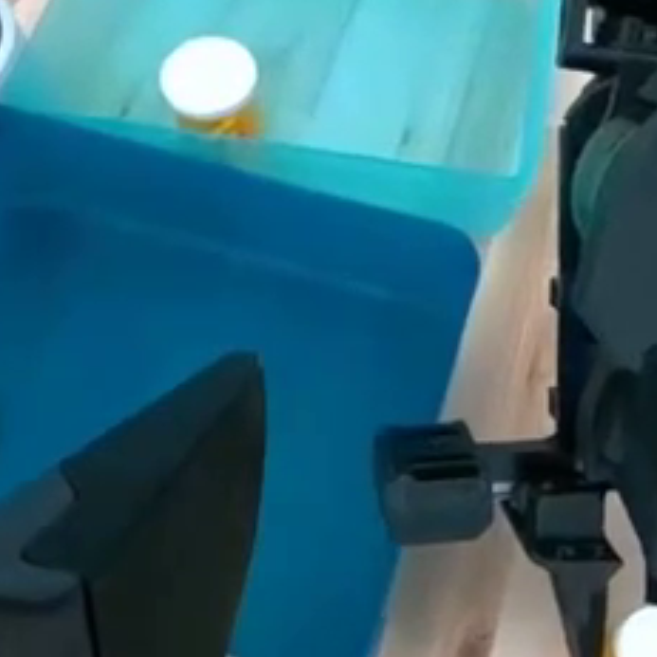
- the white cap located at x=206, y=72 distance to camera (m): 0.444
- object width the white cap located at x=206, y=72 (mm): 46
